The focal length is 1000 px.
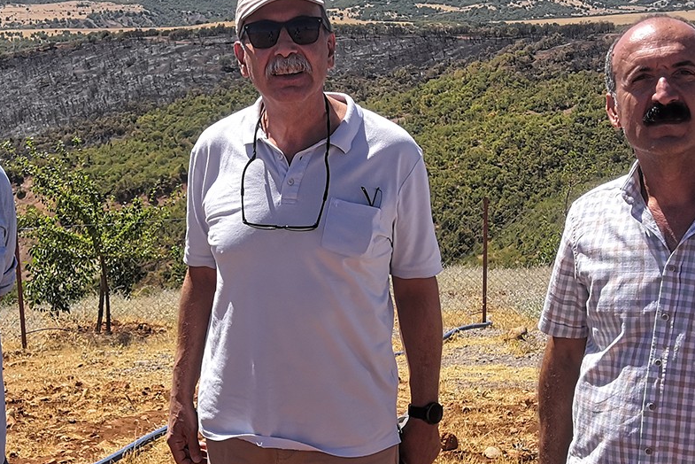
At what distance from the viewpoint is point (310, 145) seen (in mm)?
2305

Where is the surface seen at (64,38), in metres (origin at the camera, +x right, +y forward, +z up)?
(-18.62, 66.45, 12.56)

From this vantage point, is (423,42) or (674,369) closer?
(674,369)

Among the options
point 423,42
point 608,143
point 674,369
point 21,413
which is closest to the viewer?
point 674,369

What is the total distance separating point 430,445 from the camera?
7.95 feet

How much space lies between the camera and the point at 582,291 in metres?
2.20

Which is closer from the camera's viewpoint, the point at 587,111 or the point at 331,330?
the point at 331,330

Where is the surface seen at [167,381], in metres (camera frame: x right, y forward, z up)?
(-1.50, 8.20, -1.24)

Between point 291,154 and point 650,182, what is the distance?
769 mm

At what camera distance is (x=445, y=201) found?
3087 centimetres

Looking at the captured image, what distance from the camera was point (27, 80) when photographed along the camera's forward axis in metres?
57.0

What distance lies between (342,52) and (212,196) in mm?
56637

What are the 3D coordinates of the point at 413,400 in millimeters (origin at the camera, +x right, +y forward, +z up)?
(159, 2435, -413)

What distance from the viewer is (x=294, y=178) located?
2.24 metres

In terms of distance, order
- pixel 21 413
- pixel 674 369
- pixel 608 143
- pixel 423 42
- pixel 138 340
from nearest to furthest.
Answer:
1. pixel 674 369
2. pixel 21 413
3. pixel 138 340
4. pixel 608 143
5. pixel 423 42

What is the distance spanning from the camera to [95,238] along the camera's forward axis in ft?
45.6

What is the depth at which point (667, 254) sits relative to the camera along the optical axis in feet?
6.67

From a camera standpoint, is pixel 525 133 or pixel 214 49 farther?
pixel 214 49

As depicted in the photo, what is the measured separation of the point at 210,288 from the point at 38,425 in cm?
468

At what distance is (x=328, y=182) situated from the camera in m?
2.23

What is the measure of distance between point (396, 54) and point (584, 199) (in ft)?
183

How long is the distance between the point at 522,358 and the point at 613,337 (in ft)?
25.9

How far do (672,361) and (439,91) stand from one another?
45761mm
